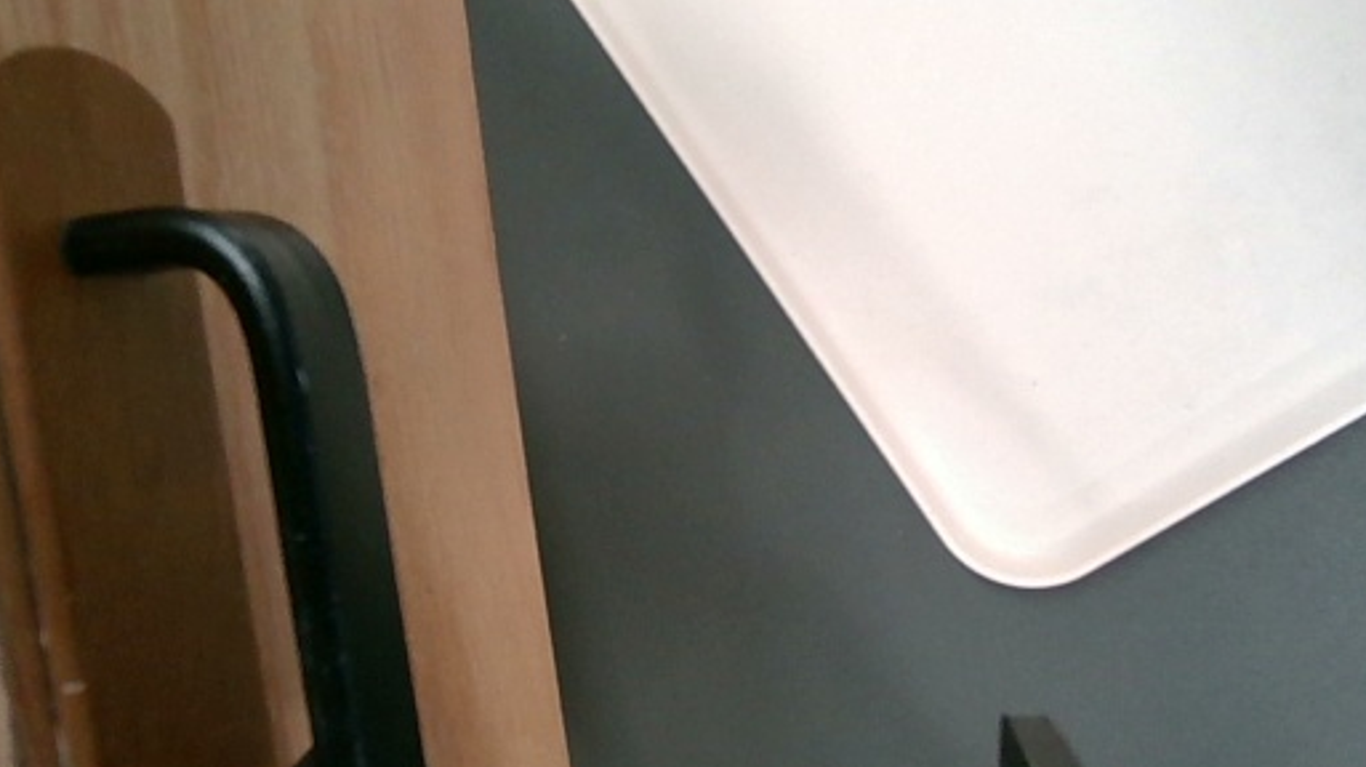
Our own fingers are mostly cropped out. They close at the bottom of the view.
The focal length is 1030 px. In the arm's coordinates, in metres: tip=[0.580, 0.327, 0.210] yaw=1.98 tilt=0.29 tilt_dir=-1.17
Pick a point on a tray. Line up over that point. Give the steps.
Tray: pixel (1127, 89)
Spot straight below the gripper: (909, 453)
Gap right in the image: about 0.071 m
Gap up in the image: about 0.123 m
Image right, in the arm's axes = (cos(yaw), sin(yaw)) = (cos(1.98), sin(1.98)) = (-0.398, 0.917)
Image up, in the arm's axes = (-sin(yaw), cos(yaw)) = (-0.917, -0.398)
Move = gap right * image right + gap up * image up = 0.071 * (-0.398, 0.917) + 0.123 * (-0.917, -0.398) = (-0.141, 0.016) m
Goal = tip + move = (0.580, 0.327) + (-0.141, 0.016) = (0.439, 0.343) m
Distance to move = sqrt((-0.141)^2 + 0.016^2) = 0.142 m
Lined up already (within 0.02 m)? 0.142 >= 0.02, so no
